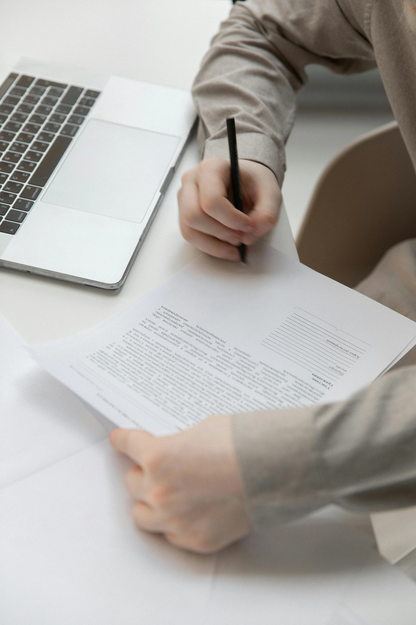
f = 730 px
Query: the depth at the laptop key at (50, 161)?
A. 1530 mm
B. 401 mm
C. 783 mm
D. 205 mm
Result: C.
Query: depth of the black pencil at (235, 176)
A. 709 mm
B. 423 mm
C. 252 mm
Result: A.
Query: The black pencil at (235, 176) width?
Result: 7 mm
